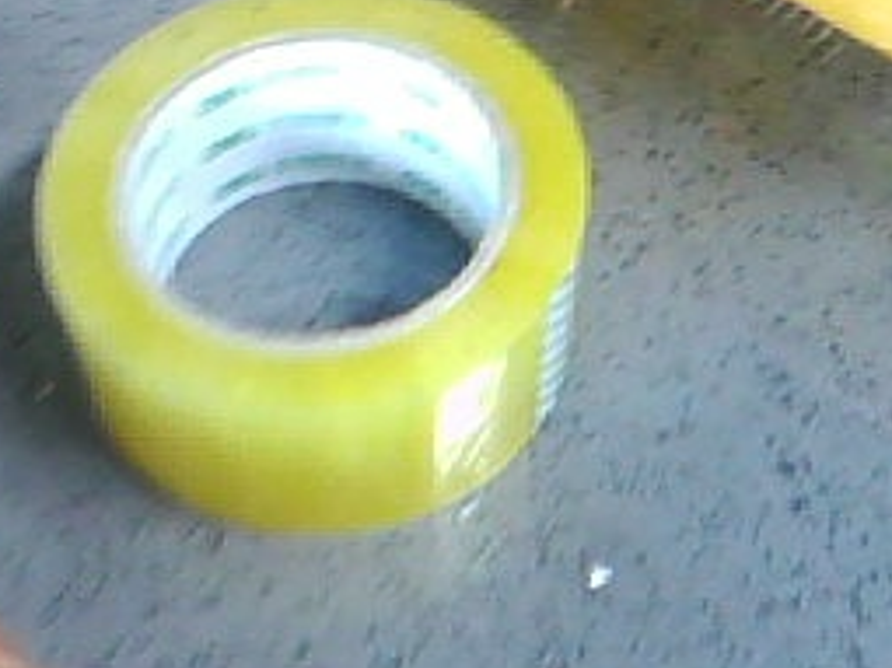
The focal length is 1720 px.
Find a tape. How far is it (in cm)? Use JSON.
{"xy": [292, 85], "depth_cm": 35.3}
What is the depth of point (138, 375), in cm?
30.8
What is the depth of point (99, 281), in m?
0.314
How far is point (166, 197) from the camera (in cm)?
35.5
